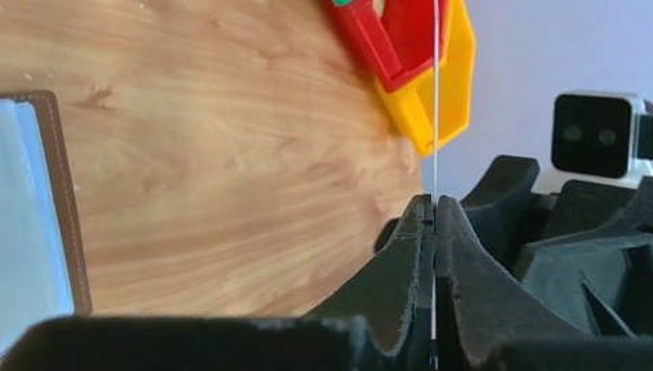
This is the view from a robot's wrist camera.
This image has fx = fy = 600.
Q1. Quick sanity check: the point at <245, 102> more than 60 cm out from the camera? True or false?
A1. False

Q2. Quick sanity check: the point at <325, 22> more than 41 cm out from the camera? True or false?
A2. True

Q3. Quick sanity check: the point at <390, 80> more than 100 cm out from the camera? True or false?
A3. False

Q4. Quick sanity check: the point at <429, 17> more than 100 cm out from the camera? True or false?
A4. False

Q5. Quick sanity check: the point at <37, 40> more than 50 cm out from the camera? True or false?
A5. False

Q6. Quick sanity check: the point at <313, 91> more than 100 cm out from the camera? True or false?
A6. False

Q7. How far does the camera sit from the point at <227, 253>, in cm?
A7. 40.0 cm or so.

